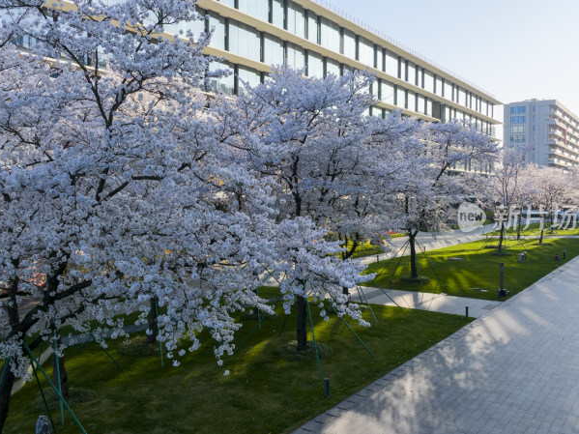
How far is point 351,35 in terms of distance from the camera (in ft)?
173

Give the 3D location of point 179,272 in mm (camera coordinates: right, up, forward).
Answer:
(-1880, -939, 8085)

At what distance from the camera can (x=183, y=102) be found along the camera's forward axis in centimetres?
843

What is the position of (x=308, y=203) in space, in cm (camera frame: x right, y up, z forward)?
(61, 43, 1501)

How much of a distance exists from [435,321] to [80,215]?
13863mm

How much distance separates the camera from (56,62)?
9.90m

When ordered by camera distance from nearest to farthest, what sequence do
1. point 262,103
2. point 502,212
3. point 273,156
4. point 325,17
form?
1. point 273,156
2. point 262,103
3. point 502,212
4. point 325,17

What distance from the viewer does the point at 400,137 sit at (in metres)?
16.0

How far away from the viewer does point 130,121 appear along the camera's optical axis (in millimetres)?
8404

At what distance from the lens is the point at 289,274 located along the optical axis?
29.5 ft

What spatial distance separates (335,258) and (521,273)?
21549 mm

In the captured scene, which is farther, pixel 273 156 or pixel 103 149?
pixel 273 156

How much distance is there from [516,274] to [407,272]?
6178mm

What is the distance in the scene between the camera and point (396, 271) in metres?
28.2

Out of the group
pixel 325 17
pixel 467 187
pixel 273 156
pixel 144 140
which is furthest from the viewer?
pixel 325 17

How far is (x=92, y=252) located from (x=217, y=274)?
213 centimetres

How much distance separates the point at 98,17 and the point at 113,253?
4.30m

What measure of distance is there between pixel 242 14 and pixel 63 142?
103 feet

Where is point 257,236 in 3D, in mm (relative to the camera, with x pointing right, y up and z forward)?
(-568, -343, 8448)

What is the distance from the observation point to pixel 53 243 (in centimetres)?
708

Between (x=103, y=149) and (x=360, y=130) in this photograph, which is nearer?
(x=103, y=149)

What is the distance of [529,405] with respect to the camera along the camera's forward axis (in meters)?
10.7

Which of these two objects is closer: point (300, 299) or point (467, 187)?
point (300, 299)
